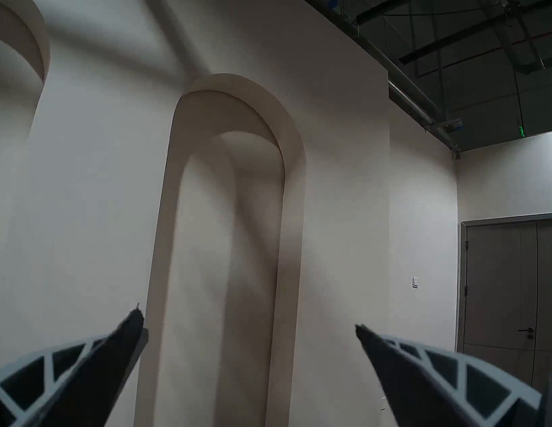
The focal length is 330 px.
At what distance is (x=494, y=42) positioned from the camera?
4.550 meters

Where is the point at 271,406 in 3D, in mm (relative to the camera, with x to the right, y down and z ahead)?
(-13, 1012, 1610)

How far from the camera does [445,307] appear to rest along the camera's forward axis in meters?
3.319

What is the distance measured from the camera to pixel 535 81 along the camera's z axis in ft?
15.256

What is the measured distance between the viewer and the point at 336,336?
5.943 feet

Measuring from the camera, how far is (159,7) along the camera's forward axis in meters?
1.383

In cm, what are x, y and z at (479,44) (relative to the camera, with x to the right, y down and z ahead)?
(304.7, -254.8, 464.5)

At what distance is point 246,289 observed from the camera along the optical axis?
5.563 ft

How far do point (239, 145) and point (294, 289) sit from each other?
0.836 metres

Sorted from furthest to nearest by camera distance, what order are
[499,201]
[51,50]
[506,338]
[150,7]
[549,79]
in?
1. [549,79]
2. [499,201]
3. [506,338]
4. [150,7]
5. [51,50]

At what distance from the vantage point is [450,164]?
151.71 inches

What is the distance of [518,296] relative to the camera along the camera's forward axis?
10.105 feet

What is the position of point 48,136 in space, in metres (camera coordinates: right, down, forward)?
(-0.770, -0.274, 1.026)

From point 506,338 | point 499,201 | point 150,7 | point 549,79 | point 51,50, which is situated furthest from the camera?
point 549,79

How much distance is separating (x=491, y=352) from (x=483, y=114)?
3934 millimetres

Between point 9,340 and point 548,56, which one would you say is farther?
point 548,56

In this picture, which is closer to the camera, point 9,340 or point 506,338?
point 9,340

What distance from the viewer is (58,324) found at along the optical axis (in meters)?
0.954

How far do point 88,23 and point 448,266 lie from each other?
3714 mm

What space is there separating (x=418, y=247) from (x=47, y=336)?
2.968 metres

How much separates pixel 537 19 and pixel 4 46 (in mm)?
5889

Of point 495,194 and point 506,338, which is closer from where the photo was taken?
point 506,338

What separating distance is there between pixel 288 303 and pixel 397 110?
232.7cm
